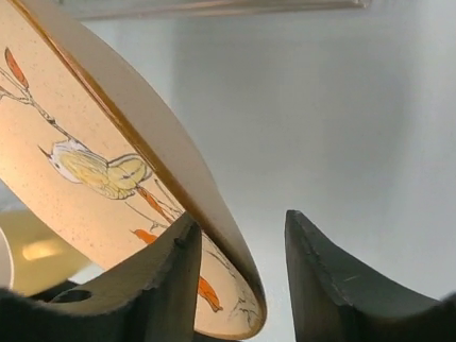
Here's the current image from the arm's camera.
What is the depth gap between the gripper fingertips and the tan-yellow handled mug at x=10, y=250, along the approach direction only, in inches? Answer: 3.2 inches.
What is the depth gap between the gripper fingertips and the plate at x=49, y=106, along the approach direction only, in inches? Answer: 1.8 inches.
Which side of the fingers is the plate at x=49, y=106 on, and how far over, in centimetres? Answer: Left: 7.9 centimetres.
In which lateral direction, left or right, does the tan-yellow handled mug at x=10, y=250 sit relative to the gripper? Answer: Left.
